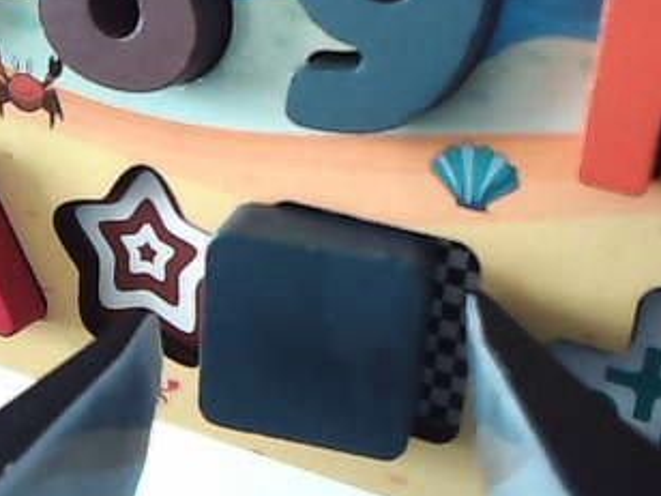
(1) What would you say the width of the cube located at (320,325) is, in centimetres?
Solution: 3.2 cm
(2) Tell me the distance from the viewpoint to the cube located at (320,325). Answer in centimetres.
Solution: 14.1 cm
